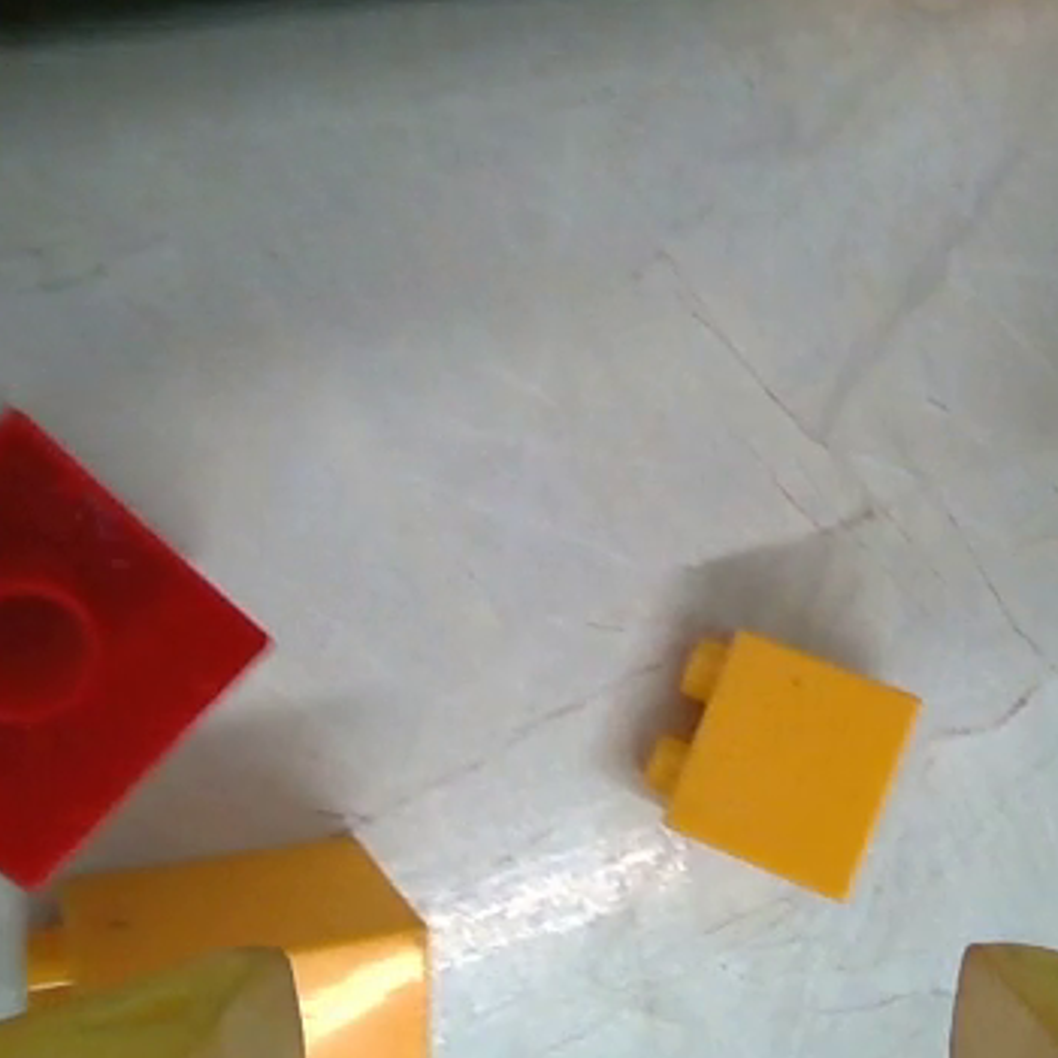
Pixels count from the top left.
If the yellow block @ [784, 772] slid steadily leftward across the picture while the red lego @ [16, 648] stayed put, would their side-to-side gap shrink at first?
yes
If this photo were mirrored side-to-side, on which side of centre would the yellow block @ [784, 772] be: left or right?
left
